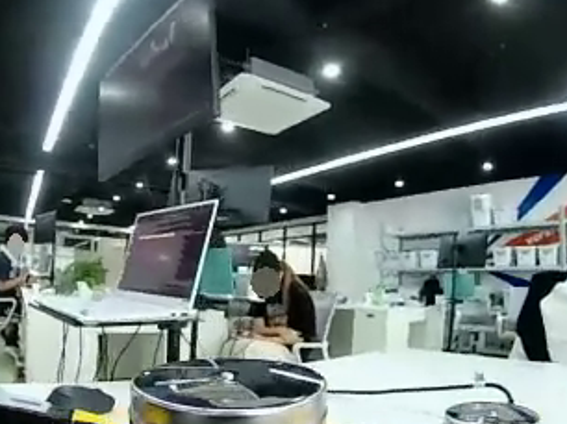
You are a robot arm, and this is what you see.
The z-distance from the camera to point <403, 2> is 8.4 ft.
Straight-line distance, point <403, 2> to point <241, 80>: 4.6 ft.
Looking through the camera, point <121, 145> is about 3.2 ft away.
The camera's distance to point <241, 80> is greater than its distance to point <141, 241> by 6.6 ft.
